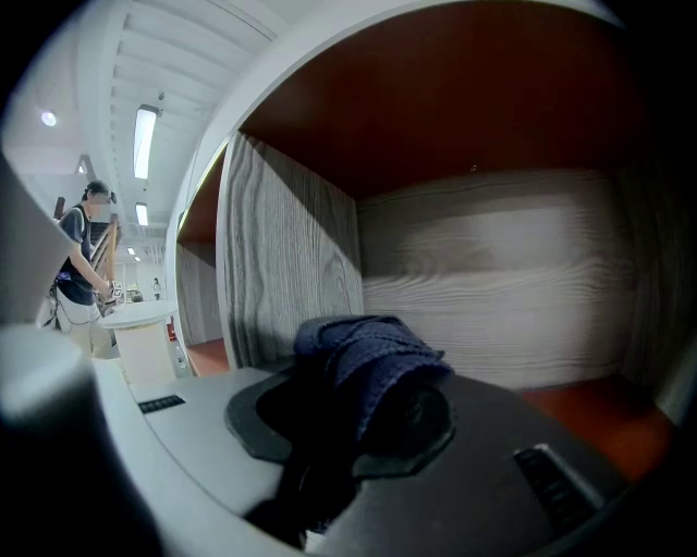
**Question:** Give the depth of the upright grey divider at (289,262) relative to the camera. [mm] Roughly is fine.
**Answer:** Estimated at 97mm.

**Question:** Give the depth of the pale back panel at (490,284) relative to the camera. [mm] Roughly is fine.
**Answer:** Estimated at 116mm.

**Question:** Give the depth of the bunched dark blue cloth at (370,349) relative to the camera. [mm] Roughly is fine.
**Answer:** Estimated at 85mm.

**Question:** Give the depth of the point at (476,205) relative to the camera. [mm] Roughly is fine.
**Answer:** Estimated at 119mm.

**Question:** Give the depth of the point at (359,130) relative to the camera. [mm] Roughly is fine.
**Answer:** Estimated at 78mm.

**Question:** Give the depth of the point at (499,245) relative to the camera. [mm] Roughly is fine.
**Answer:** Estimated at 111mm.

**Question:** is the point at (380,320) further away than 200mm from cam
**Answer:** Nope

